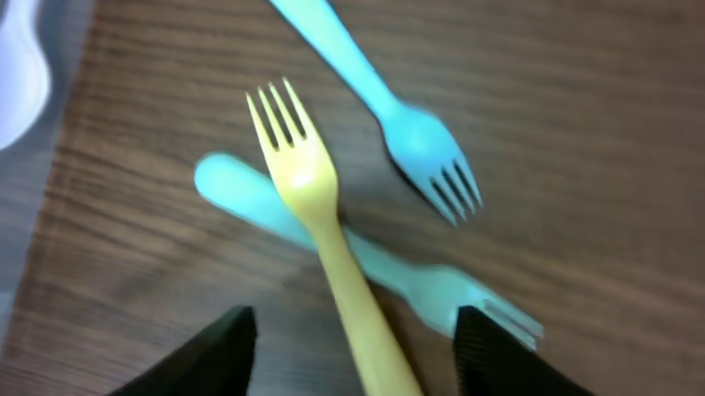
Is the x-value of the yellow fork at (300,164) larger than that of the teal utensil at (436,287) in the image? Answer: no
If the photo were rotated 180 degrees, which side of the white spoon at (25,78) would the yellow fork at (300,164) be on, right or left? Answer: left
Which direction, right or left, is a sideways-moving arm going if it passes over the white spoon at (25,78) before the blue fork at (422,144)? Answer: right
